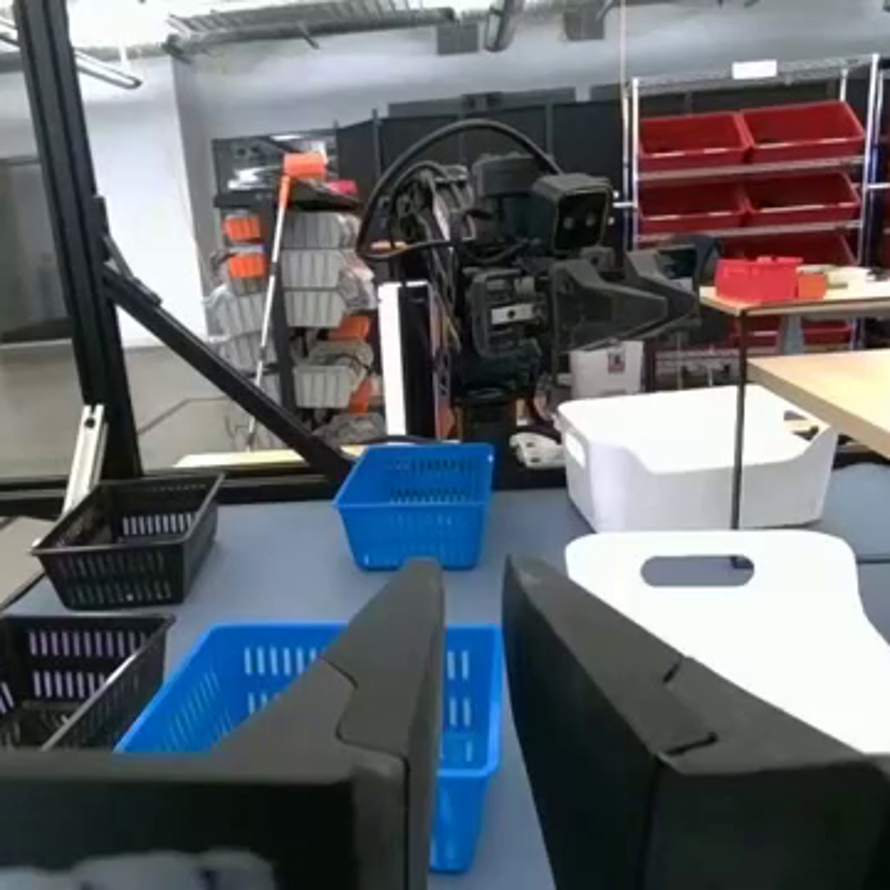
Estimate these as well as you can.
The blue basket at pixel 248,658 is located 332 millimetres from the end effector's fingertips.
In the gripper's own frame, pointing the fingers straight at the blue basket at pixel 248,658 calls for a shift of 87 millimetres to the left and 193 millimetres down.
